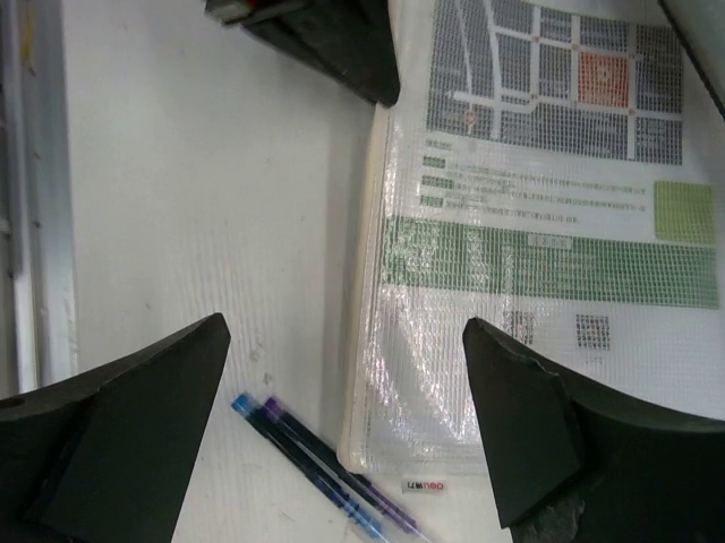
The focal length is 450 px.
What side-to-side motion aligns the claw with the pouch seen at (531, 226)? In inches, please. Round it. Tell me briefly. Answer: 4 in to the right or so.
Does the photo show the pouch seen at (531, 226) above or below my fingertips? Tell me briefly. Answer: In the photo, the pouch seen at (531, 226) is above the fingertips.
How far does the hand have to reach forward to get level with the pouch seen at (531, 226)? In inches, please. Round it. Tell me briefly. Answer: Around 5 in forward.
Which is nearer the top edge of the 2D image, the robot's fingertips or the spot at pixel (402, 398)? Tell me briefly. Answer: The robot's fingertips are nearer the top of the 2D image than the spot at pixel (402, 398).
